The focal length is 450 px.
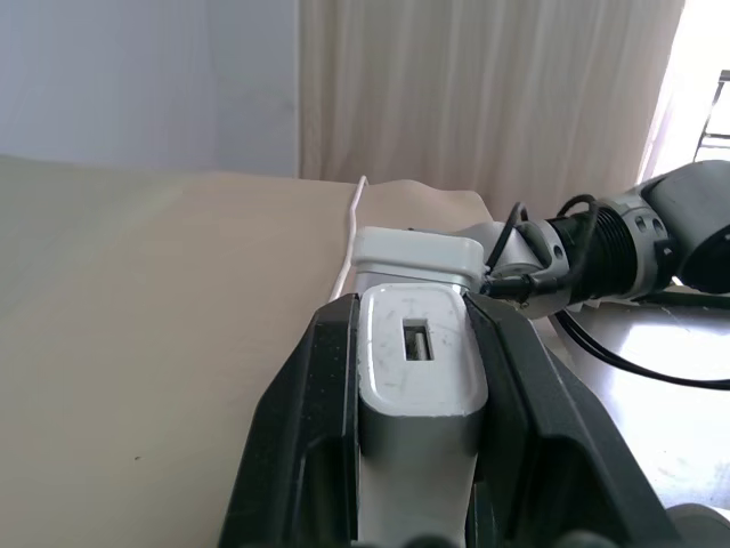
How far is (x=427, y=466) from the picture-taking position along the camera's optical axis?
75 millimetres

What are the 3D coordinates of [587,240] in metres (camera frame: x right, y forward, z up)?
(0.128, 0.258, 0.021)

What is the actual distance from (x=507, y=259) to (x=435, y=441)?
201mm

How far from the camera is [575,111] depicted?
4.003 ft

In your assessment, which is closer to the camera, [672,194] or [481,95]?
[672,194]

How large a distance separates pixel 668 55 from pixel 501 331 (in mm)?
1407

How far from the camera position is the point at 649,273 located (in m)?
0.26

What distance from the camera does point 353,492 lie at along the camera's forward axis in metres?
0.06

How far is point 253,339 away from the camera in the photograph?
314 millimetres

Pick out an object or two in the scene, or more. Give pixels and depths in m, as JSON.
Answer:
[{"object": "white charger", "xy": [416, 365], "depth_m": 0.077}]

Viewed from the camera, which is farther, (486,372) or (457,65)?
(457,65)

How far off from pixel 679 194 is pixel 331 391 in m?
0.27

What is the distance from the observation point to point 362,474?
0.08 m

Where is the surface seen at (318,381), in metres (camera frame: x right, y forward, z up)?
(-0.007, 0.067, -0.016)

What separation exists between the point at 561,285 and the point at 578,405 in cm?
18.8

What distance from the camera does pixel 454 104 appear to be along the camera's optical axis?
1.28m

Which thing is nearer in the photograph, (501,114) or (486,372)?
(486,372)

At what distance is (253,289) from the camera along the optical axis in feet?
1.24
